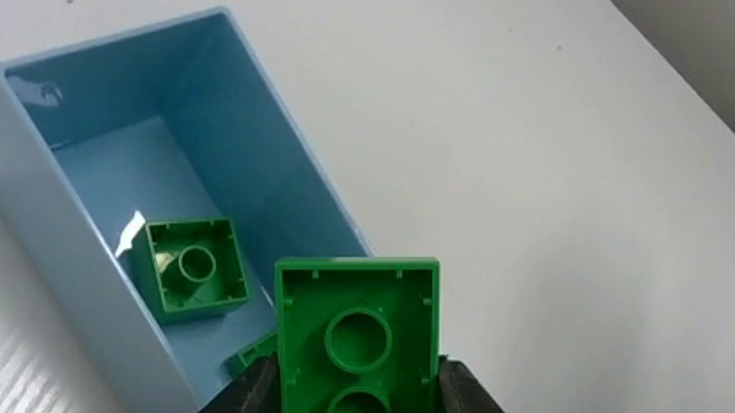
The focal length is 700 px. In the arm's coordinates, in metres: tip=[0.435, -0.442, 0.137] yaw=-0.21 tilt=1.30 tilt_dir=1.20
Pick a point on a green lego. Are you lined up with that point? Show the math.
Green lego: at (356, 318)
Where the gripper would land if lowered straight down: (361, 374)
Offset right in the image ~ -0.010 m
Offset up in the image ~ 0.006 m
Image right, in the arm's axes = (cos(yaw), sin(yaw)) = (cos(-0.21), sin(-0.21)) = (0.978, -0.208)
Image up, in the arm's axes = (-sin(yaw), cos(yaw)) = (0.208, 0.978)
Move = offset right * image right + offset up * image up = -0.010 * (0.978, -0.208) + 0.006 * (0.208, 0.978) = (-0.009, 0.008) m
Goal = tip + move = (0.435, -0.442) + (-0.009, 0.008) = (0.426, -0.434) m
Distance to move = sqrt((-0.009)**2 + 0.008**2) = 0.012 m
Lined up (within 0.02 m)? 0.012 < 0.02, so yes
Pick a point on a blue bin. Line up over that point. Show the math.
Blue bin: at (160, 123)
Where the gripper would land if lowered straight down: (361, 374)
Offset right in the image ~ -0.031 m
Offset up in the image ~ 0.120 m
Image right, in the arm's axes = (cos(yaw), sin(yaw)) = (cos(-0.21), sin(-0.21)) = (0.978, -0.208)
Image up, in the arm's axes = (-sin(yaw), cos(yaw)) = (0.208, 0.978)
Move = offset right * image right + offset up * image up = -0.031 * (0.978, -0.208) + 0.120 * (0.208, 0.978) = (-0.005, 0.124) m
Goal = tip + move = (0.435, -0.442) + (-0.005, 0.124) = (0.430, -0.318) m
Distance to move = sqrt((-0.005)**2 + 0.124**2) = 0.124 m
Lined up to begin with (within 0.02 m)? 0.124 >= 0.02, so no
